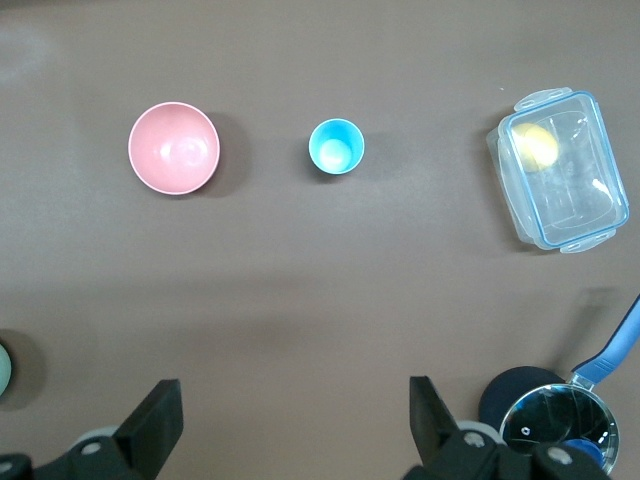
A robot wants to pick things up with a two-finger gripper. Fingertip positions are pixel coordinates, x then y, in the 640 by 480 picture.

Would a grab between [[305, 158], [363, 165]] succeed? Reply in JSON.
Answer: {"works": true}

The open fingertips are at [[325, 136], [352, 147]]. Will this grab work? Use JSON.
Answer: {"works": false, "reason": "too_narrow"}

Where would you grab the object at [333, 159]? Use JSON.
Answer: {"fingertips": [[311, 130], [366, 153]]}

